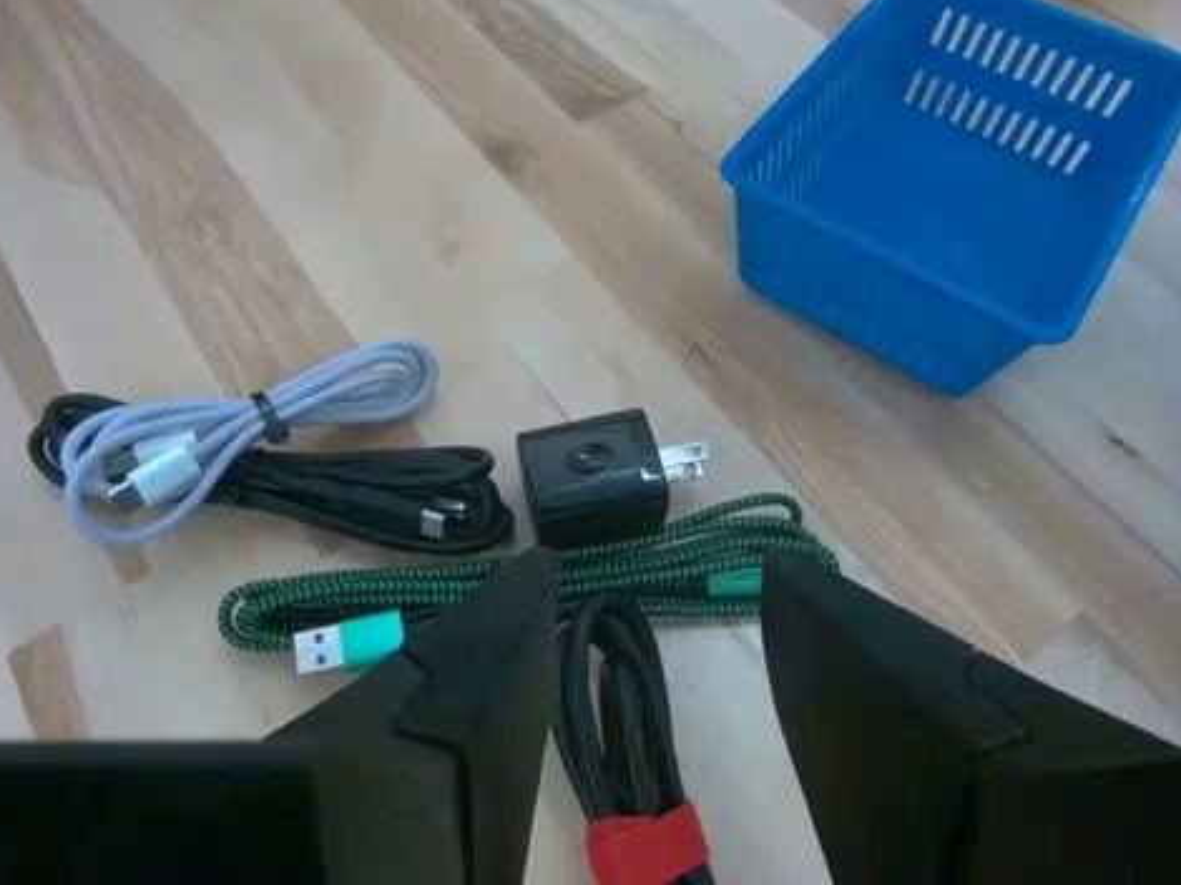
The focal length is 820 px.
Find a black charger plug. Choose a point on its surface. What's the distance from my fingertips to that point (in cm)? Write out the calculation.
Where the fingertips would meet: pixel (661, 577), depth: about 10.9 cm
Black charger plug: pixel (586, 473), depth: about 23.1 cm
Forward = object depth - fingertip depth = 23.1 - 10.9 = 12.2 cm
Right of the fingertips: about -0.9 cm
Down from the fingertips: about -0.8 cm
Total distance = sqrt(forward^2 + right^2 + down^2) = sqrt(12.2^2 + (-0.9)^2 + (-0.8)^2) = 12.3 cm
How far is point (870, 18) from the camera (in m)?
0.298
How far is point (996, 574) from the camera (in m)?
0.250
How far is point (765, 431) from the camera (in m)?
0.274
